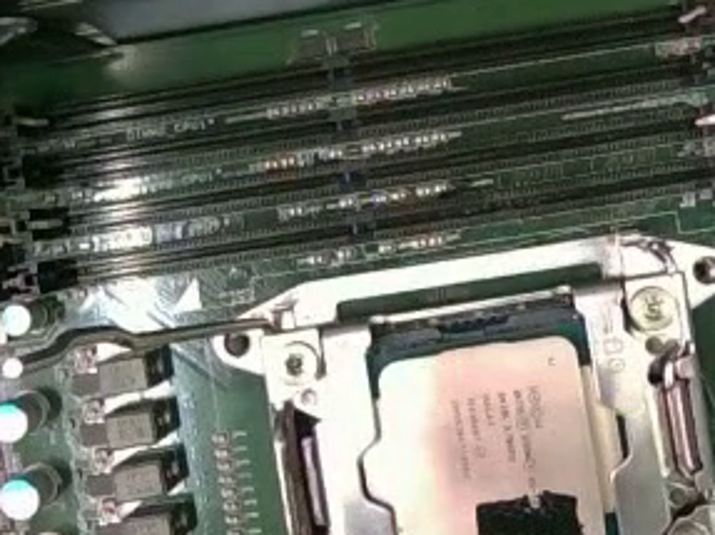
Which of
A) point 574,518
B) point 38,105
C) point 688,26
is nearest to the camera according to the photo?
point 574,518

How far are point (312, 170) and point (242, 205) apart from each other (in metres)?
0.02

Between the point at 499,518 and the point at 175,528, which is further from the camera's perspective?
the point at 175,528

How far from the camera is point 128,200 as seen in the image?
7.97 inches

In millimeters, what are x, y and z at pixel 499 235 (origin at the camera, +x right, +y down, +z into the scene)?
(28, -6, 194)

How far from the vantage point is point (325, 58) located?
195 millimetres

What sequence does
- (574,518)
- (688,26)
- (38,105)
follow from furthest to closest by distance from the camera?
(38,105), (688,26), (574,518)

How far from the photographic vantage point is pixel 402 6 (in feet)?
0.63

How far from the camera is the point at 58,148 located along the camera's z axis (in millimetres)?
202

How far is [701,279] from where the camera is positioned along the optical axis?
0.627 feet

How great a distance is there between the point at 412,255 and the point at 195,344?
0.05m

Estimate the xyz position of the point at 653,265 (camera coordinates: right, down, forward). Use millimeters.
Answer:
(58, 0, 189)

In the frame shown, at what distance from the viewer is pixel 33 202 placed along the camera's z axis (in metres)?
0.20

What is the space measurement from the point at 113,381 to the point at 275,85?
66 millimetres

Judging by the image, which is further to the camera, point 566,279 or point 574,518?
point 566,279

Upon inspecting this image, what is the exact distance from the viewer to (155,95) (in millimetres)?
200

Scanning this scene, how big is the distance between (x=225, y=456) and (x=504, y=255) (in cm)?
6.8

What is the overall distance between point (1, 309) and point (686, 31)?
145 mm

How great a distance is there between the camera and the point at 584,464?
0.19 meters

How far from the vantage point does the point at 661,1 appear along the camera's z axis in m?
0.18

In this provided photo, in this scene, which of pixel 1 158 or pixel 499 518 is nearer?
pixel 499 518

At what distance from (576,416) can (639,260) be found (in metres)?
0.03

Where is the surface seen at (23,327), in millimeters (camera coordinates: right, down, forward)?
(-63, 11, 200)
